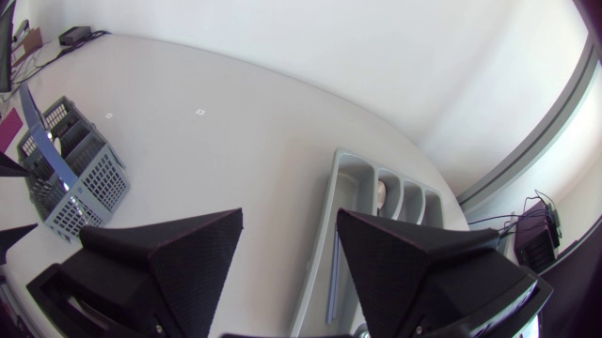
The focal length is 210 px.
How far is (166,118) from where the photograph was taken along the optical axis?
0.395 meters

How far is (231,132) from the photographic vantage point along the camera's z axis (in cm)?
42.1

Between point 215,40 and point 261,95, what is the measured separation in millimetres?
281

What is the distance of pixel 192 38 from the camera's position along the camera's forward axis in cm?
58.0

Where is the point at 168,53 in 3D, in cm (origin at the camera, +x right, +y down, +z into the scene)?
(-39.7, -33.6, 54.4)

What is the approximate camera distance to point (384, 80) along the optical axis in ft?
1.821

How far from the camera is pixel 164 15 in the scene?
20.45 inches

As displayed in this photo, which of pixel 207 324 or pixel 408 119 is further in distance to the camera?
pixel 408 119

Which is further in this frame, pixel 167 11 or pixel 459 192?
pixel 459 192

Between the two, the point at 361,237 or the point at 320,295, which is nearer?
the point at 361,237

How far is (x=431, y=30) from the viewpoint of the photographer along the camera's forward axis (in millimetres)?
399

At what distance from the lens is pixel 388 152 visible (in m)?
0.527

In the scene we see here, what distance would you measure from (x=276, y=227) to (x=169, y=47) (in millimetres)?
671

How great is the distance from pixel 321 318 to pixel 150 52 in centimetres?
83.2

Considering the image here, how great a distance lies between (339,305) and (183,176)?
330 millimetres

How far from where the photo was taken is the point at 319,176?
0.416 meters

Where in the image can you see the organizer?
[340,167]

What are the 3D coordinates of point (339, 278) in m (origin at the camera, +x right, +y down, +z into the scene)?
(0.075, 0.193, 0.298)
